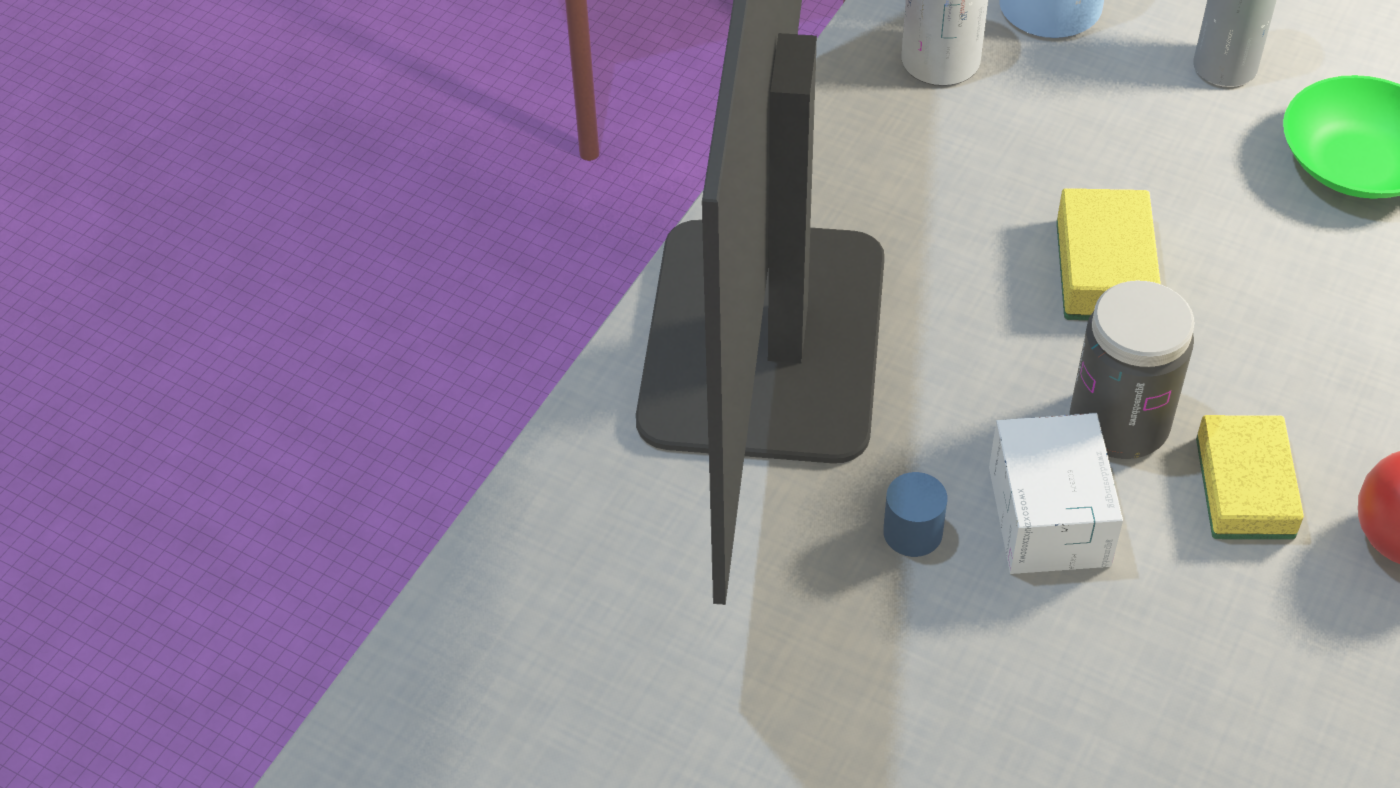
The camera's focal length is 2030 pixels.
From where the picture was taken, the cylinder at 915,514 is about 1.37 m away.
The real-world distance between the sponge at 1103,244 and the cylinder at 915,514 is approximately 0.29 m.
The real-world distance between the jar at 1134,366 and the monitor at 805,311 is approximately 0.25 m.
